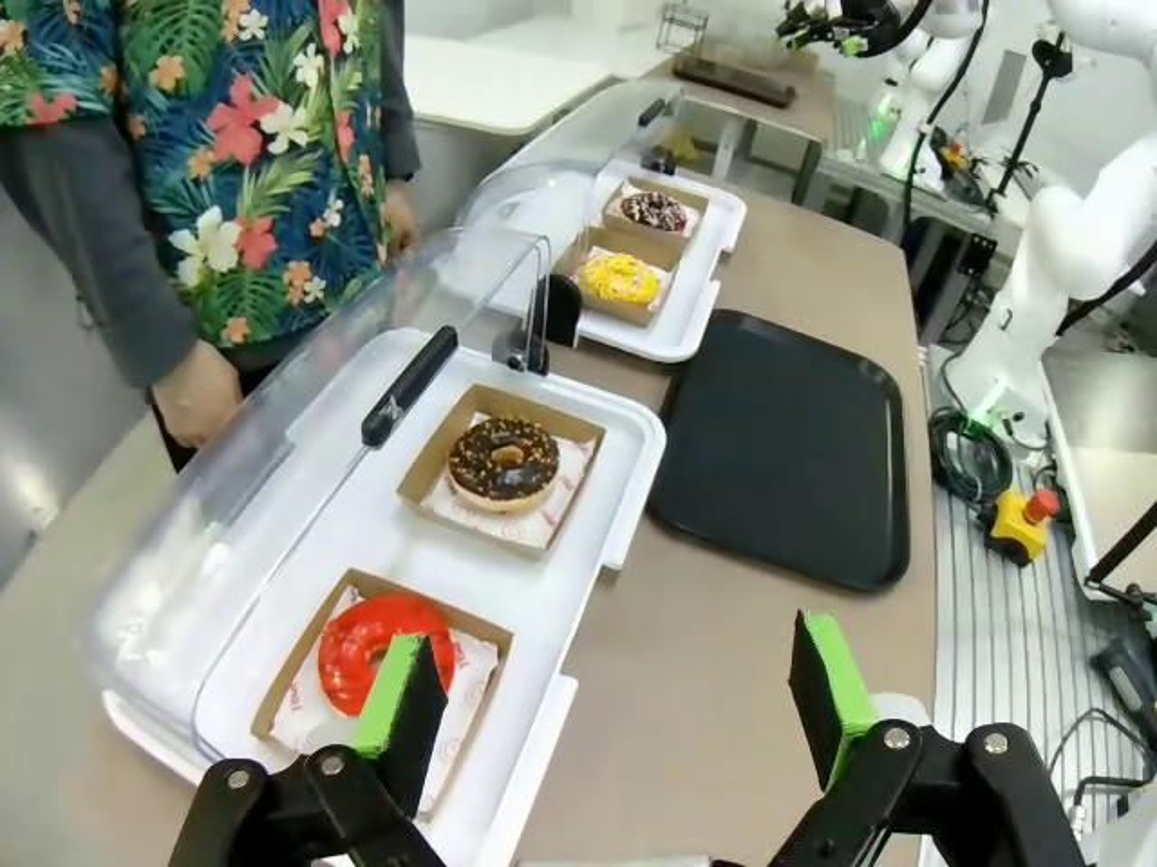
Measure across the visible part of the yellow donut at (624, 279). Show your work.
True size ≈ 9.1 cm
Edge pixels: (581, 271), (658, 284)
Size in the image = √((658 - 581)² + (284 - 271)²) = 78 px
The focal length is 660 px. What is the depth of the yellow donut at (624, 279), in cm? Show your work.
Distance = focal length × true size / size in the image = 660 × 9.1 / 78 = 77.0 cm
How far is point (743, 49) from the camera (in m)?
1.791
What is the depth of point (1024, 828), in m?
0.066
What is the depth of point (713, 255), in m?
0.865
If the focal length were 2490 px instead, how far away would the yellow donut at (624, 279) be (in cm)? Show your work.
Distance = focal length × true size / size in the image = 2490 × 9.1 / 78 = 290.5 cm
